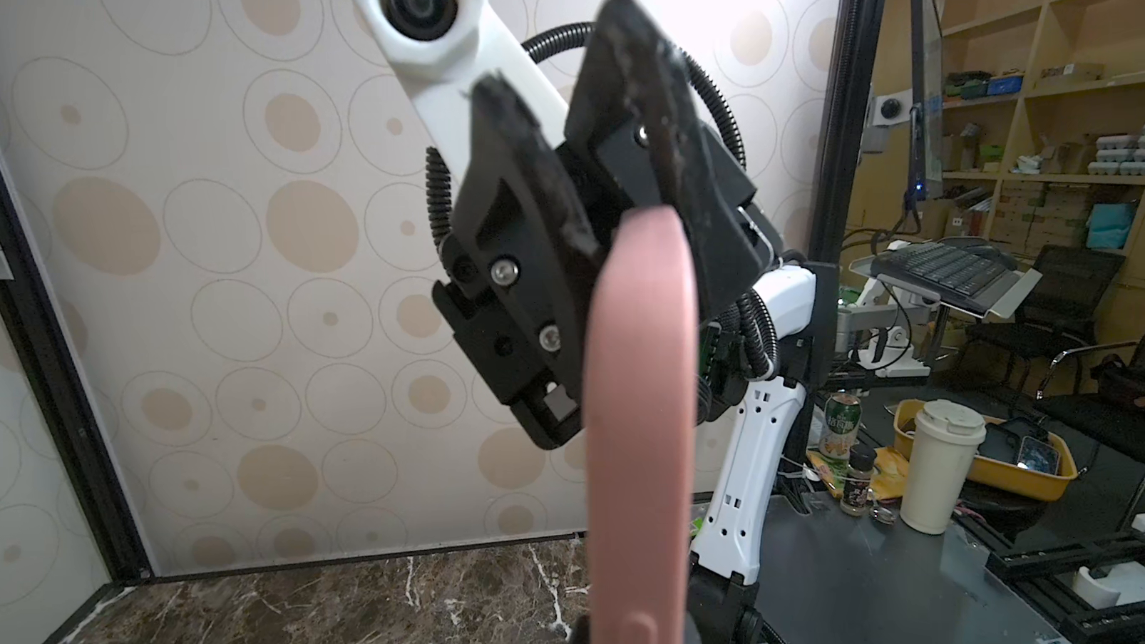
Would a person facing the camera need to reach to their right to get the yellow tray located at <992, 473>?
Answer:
No.
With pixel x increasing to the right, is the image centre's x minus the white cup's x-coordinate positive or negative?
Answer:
Negative.
